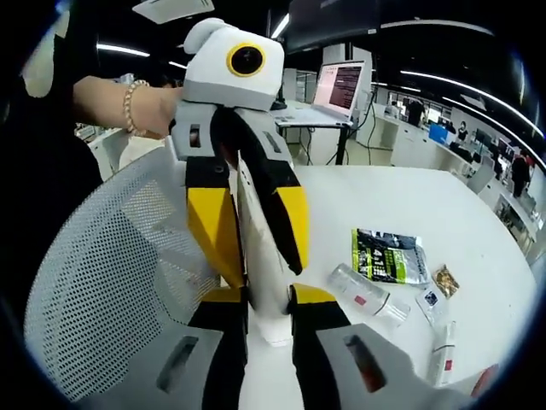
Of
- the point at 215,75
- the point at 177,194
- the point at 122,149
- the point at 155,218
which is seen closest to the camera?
the point at 215,75

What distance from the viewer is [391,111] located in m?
2.95

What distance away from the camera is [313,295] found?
8.8 cm

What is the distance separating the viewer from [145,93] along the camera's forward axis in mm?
140

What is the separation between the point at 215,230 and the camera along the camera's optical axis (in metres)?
0.08

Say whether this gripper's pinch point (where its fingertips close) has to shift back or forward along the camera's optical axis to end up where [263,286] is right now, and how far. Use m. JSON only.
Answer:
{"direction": "back", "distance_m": 0.045}

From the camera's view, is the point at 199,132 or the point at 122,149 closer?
the point at 199,132

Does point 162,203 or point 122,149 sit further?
point 122,149

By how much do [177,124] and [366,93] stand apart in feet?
14.49

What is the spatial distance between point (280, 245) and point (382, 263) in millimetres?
237

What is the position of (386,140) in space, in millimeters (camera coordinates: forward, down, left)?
(3028, -1360, -2419)

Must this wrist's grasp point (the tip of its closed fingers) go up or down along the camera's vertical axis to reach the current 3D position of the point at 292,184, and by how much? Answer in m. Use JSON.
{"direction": "up", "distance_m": 0.068}

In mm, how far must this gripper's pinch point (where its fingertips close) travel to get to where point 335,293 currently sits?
129

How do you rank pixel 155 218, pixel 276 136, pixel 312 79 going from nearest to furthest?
pixel 276 136, pixel 155 218, pixel 312 79

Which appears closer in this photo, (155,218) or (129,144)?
(155,218)

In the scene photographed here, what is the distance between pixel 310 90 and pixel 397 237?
221.77 inches

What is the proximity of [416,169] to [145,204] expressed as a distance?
91.8 cm

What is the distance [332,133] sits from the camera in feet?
6.33

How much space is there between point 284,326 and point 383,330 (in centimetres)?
16.7

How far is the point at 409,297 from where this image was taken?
183 millimetres

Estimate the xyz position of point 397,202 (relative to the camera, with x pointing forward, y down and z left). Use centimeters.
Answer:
(38.6, -1.0, -33.1)

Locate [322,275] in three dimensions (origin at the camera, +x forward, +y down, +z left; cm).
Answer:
(23.7, 10.0, -7.5)

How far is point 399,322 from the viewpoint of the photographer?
0.476ft

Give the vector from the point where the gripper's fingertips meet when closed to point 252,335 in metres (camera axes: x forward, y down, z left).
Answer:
(0.041, 0.094, 0.031)

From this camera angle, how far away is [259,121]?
0.444ft

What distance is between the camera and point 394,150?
2.37 m
